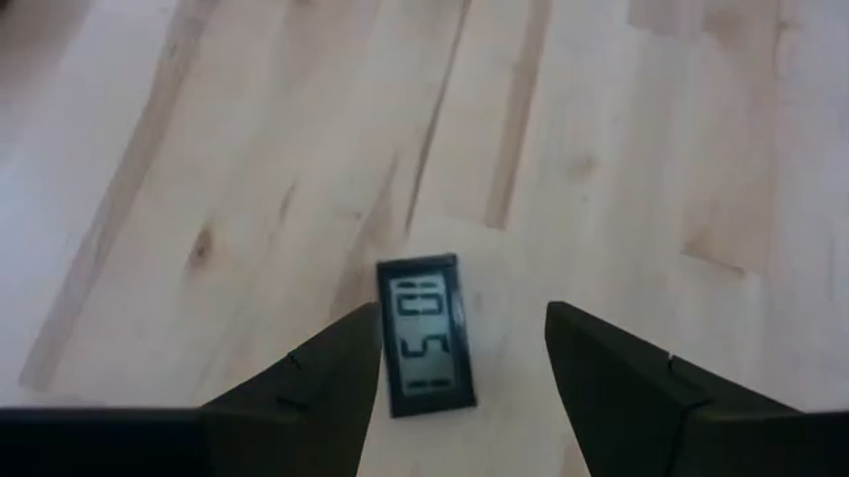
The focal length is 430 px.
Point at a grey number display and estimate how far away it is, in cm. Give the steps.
Location: (427, 335)
Edges: (415, 257), (433, 411)
Size in the image = sqrt((433 - 415)^2 + (411 - 257)^2) = 155 px
Physical size ≈ 6.0 cm
Depth = focal length * physical size / size in the image = 430 * 6.0 / 155 = 16.6 cm
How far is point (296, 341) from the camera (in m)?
0.18
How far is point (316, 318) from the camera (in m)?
0.18
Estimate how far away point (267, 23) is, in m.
0.21
